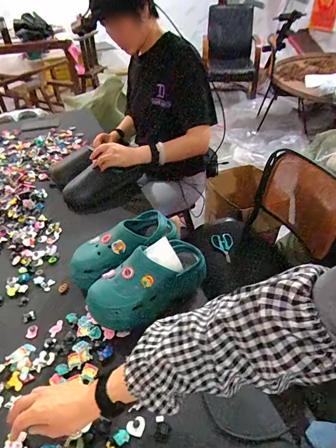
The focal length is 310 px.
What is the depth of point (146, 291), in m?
0.582
